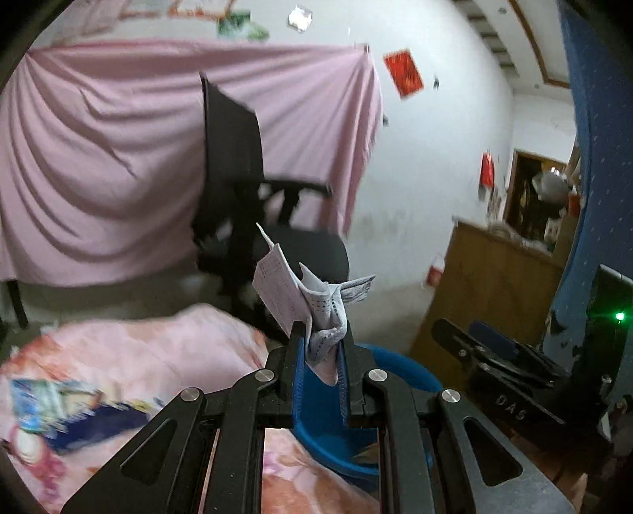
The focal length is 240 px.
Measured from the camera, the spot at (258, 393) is 0.067 m away.
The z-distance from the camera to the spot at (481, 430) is 0.045 m.
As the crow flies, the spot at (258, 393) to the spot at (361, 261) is 1.518 m.
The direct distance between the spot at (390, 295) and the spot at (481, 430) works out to 1.803 m.
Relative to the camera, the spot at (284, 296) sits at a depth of 0.129 m.
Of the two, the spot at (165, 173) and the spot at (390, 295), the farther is the spot at (390, 295).
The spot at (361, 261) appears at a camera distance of 1.553 m.
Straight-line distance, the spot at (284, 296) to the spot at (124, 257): 0.964 m.
